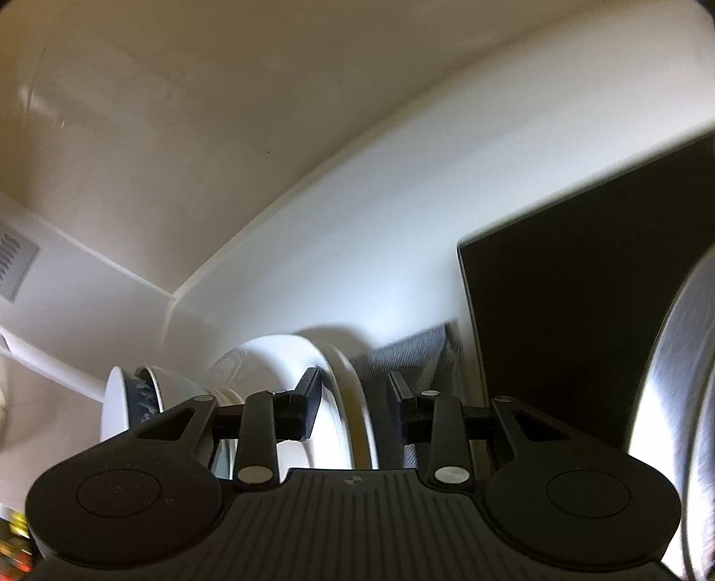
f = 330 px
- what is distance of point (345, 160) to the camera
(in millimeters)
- About 242 mm
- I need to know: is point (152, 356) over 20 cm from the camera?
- Yep
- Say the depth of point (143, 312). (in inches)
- About 15.1 in
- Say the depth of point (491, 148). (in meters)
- About 0.187 m
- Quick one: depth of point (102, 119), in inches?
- About 7.5 in
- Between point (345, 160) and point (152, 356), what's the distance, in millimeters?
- About 348 mm
